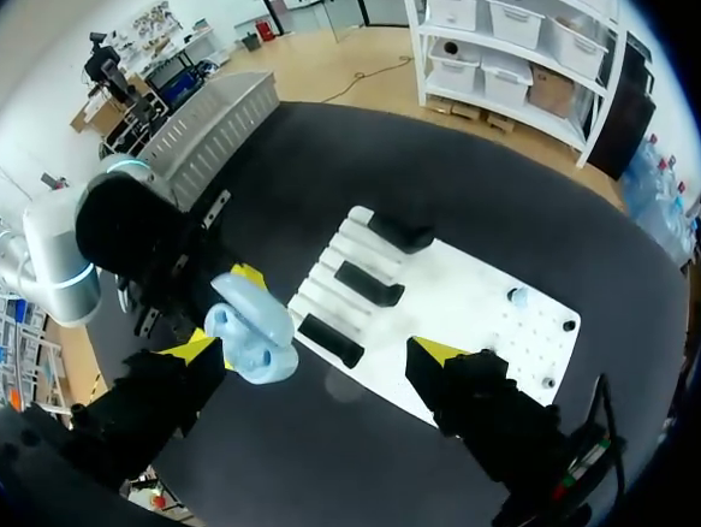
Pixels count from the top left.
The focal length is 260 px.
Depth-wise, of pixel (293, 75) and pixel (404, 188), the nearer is pixel (404, 188).
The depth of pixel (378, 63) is 175 centimetres.
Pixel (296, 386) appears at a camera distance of 23 centimetres.
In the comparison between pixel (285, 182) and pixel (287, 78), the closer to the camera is pixel (285, 182).
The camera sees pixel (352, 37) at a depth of 211 centimetres.
